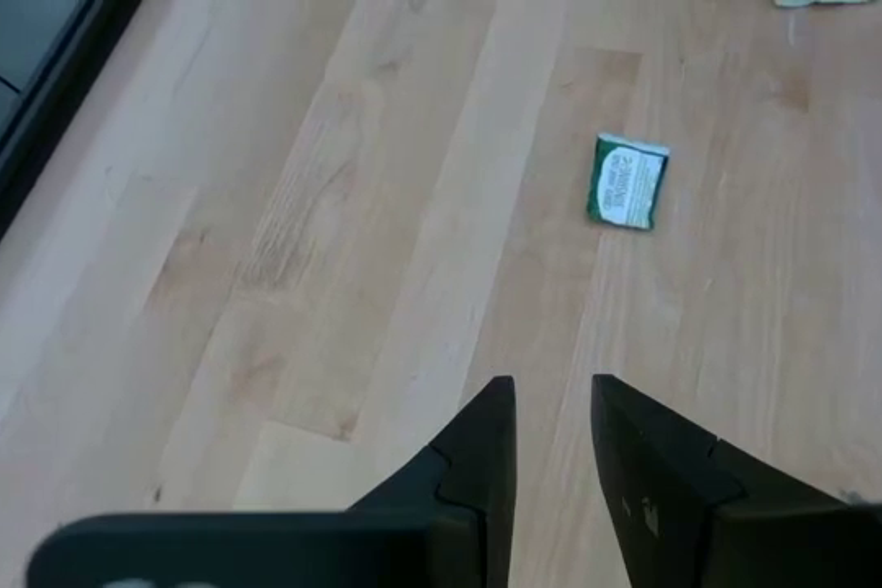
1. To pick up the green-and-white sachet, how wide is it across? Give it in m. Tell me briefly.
The real width of the green-and-white sachet is roughly 0.036 m.
